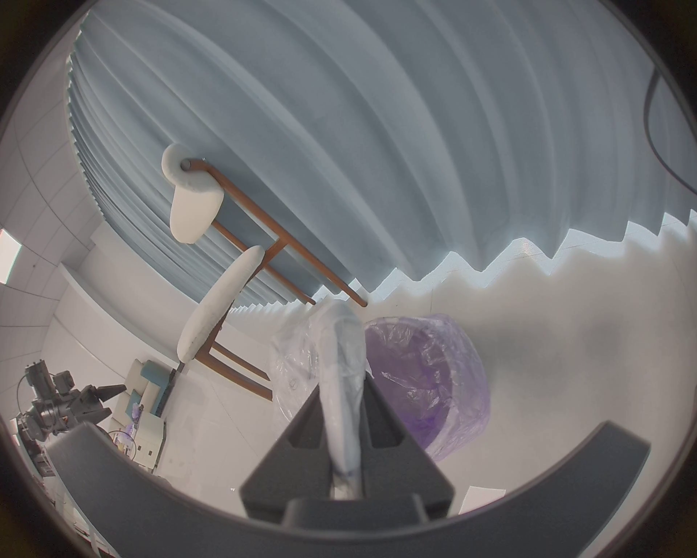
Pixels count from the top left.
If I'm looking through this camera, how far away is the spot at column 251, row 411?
72.1cm.
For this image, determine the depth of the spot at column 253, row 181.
46.4cm.
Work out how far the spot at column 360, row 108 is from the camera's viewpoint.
31.2cm.
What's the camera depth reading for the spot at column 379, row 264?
66.4cm.
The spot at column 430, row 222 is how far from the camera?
49.3cm.
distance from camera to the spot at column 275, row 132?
38.7cm.
